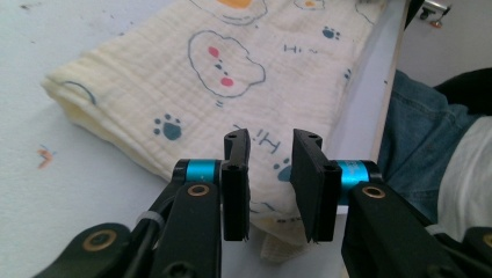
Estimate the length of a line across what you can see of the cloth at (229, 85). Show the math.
Physical span ≈ 14.7 cm
Edge pixels: (103, 43), (335, 121)
Apparent span = √((335 − 103)² + (121 − 43)²) = 245 px
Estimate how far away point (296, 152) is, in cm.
10.1
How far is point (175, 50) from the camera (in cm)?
15.8
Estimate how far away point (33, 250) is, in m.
0.10
